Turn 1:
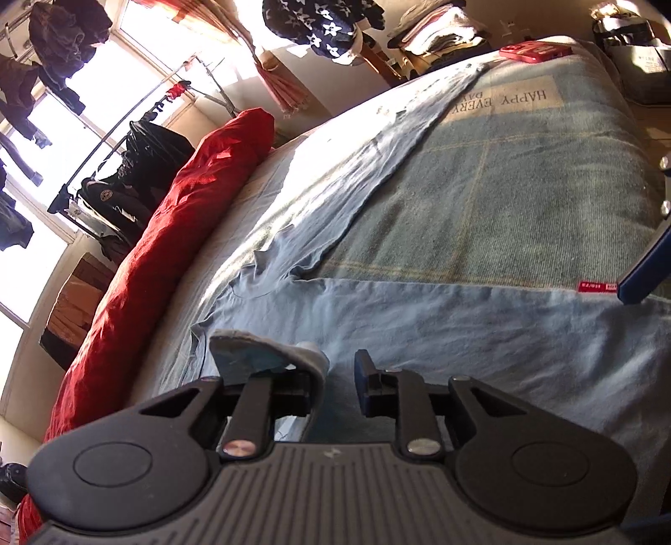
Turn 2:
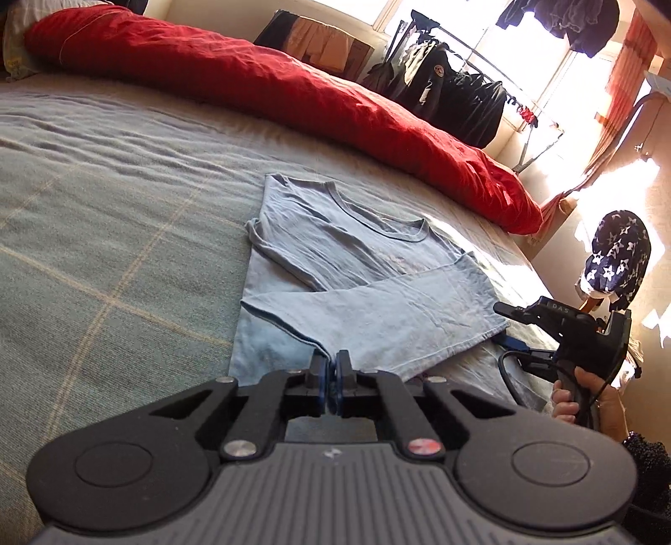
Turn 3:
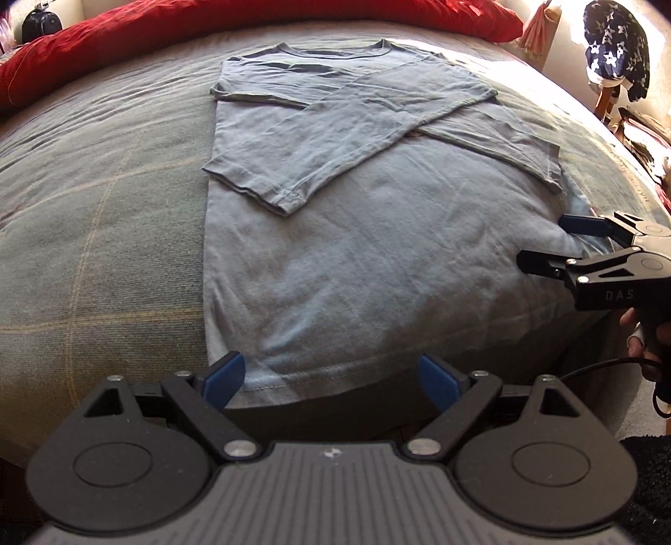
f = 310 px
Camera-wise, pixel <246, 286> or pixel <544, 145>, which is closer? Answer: The closer one is pixel <246, 286>.
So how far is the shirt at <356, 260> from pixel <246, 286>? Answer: Roughly 7 cm in a straight line.
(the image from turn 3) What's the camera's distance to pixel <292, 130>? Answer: Pixel <292, 130> sits about 25 cm away.
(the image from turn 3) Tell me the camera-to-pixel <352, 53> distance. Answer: The depth is 41 cm.
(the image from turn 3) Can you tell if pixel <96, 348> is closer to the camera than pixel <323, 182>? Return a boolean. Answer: true
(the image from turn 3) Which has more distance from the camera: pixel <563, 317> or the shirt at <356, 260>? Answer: I think pixel <563, 317>.
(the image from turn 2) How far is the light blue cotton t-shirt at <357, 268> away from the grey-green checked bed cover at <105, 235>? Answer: roughly 26 cm
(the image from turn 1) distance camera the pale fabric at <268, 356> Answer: Roughly 11 cm from the viewpoint.
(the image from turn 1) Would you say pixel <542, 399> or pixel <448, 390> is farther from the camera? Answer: Pixel <542, 399>, by depth.
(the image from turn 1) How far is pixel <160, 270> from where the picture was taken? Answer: 65 cm from the camera.
